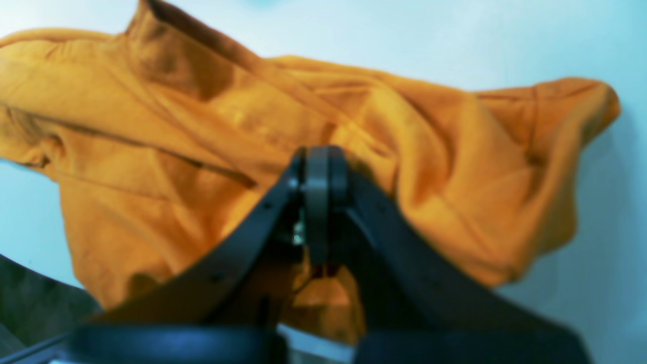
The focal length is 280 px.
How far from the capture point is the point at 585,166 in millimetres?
111

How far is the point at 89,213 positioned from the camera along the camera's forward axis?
14.9 centimetres

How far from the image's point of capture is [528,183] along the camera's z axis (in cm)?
10.3

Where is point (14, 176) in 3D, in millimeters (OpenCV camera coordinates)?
(-246, -5, 215)

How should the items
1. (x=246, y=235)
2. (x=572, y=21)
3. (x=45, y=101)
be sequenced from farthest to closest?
(x=45, y=101) > (x=572, y=21) > (x=246, y=235)

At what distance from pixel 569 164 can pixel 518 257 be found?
0.123ft

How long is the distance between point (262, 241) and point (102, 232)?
131mm

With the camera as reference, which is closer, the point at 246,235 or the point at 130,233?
the point at 246,235

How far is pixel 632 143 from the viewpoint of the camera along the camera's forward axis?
0.349 ft

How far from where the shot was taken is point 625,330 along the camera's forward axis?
11.2cm

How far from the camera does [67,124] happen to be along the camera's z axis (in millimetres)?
154

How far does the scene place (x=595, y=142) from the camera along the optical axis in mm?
109

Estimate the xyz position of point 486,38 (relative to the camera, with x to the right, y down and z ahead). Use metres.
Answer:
(0.069, -0.061, 0.117)

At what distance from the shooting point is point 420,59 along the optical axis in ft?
0.410

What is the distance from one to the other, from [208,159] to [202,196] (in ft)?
0.067

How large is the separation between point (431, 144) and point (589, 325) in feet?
0.339

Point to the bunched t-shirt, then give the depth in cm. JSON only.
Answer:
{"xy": [152, 126], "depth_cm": 14.1}

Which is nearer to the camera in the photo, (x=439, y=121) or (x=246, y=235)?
(x=246, y=235)
